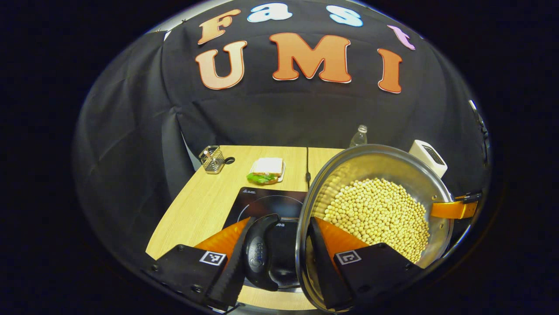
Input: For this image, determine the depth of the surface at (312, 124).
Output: 67.0 centimetres
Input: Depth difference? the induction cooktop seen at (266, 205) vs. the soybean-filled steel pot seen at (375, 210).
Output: 21.3 centimetres
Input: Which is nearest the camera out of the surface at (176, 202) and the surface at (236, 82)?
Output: the surface at (176, 202)
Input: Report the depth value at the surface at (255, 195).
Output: 41.1 centimetres
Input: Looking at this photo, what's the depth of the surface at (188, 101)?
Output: 65.4 centimetres
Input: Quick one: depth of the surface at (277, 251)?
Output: 24.2 centimetres
